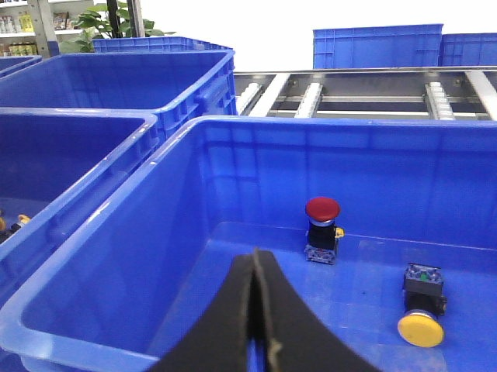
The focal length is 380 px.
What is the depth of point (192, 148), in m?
0.439
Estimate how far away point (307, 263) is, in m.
0.449
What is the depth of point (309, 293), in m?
0.413
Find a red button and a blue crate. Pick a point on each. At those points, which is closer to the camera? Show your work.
Red button: pixel (321, 208), depth ~ 41.4 cm
Blue crate: pixel (394, 46), depth ~ 115.0 cm
Depths: 41.4 < 115.0
Closer to the camera: red button
